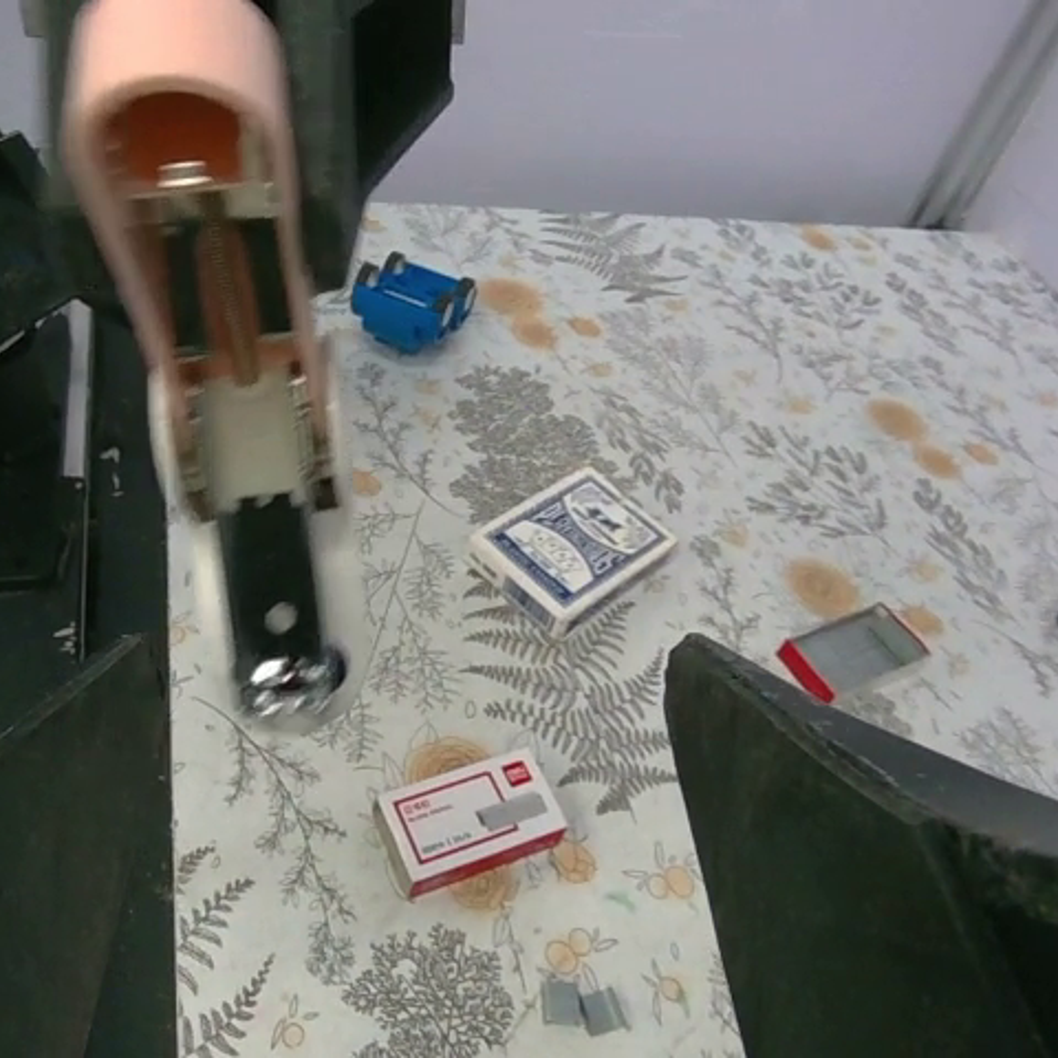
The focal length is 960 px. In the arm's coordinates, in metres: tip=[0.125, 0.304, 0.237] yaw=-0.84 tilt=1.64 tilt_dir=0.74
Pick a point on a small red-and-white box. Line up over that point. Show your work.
Small red-and-white box: pixel (466, 821)
Spot straight below the gripper: below the picture
Error right in the picture: about 0.050 m
Error up in the picture: about 0.086 m
Picture right, in the arm's axes = (cos(yaw), sin(yaw)) = (cos(-0.84), sin(-0.84)) = (0.667, -0.745)
Picture up, in the arm's axes = (-sin(yaw), cos(yaw)) = (0.745, 0.667)
Move = error right * picture right + error up * picture up = 0.050 * (0.667, -0.745) + 0.086 * (0.745, 0.667) = (0.097, 0.020) m
Target = tip + move = (0.125, 0.304) + (0.097, 0.020) = (0.222, 0.324) m
Length of the move = sqrt(0.097^2 + 0.020^2) = 0.099 m
Lined up before the move (within 0.02 m)? 0.099 >= 0.02, so no
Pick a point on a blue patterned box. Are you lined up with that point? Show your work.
Blue patterned box: pixel (571, 545)
Spot straight below the gripper: below the picture
Error right in the picture: about 0.106 m
Error up in the picture: about 0.234 m
Picture right, in the arm's axes = (cos(yaw), sin(yaw)) = (cos(-0.84), sin(-0.84)) = (0.667, -0.745)
Picture up, in the arm's axes = (-sin(yaw), cos(yaw)) = (0.745, 0.667)
Move = error right * picture right + error up * picture up = 0.106 * (0.667, -0.745) + 0.234 * (0.745, 0.667) = (0.245, 0.077) m
Target = tip + move = (0.125, 0.304) + (0.245, 0.077) = (0.370, 0.381) m
Length of the move = sqrt(0.245^2 + 0.077^2) = 0.257 m
Lined up (within 0.02 m)? 0.257 >= 0.02, so no
